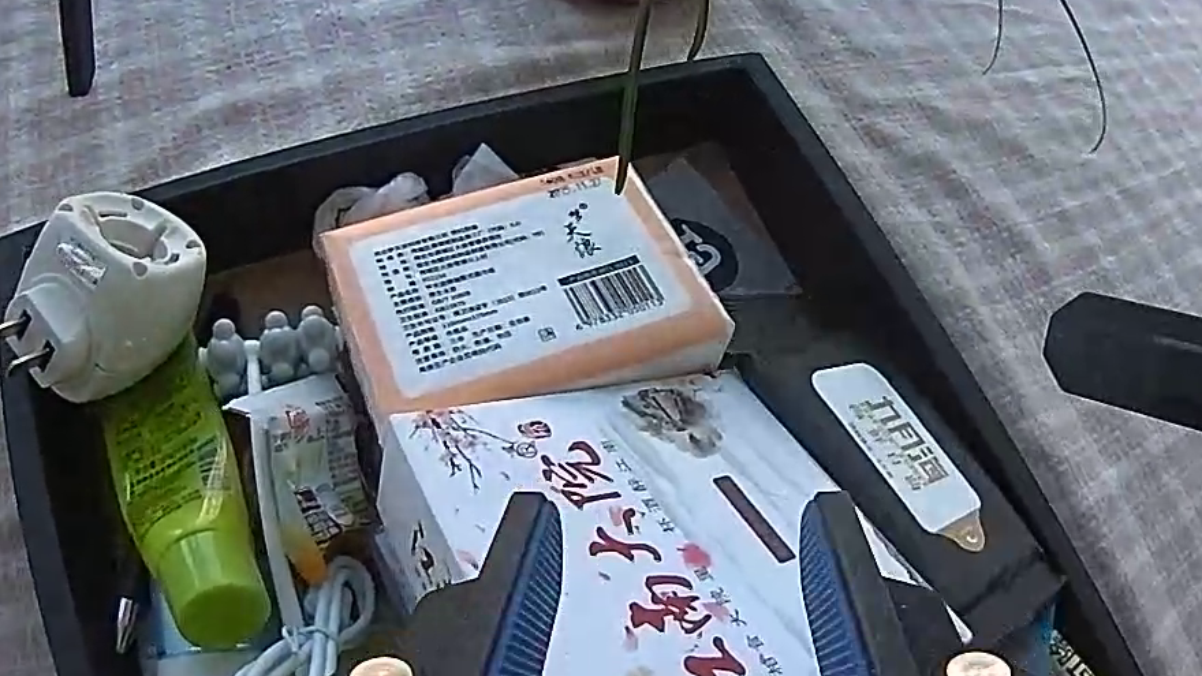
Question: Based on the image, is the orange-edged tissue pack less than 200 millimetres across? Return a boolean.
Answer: true

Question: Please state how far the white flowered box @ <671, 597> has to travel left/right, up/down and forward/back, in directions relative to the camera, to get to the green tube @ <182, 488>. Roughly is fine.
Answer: 134 millimetres left; 17 millimetres up; 10 millimetres forward

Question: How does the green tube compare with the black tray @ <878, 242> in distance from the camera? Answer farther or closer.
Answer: closer

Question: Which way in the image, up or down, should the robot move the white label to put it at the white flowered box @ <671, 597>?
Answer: down

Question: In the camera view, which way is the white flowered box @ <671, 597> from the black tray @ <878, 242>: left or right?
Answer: left

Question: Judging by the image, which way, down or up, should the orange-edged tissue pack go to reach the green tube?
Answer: down

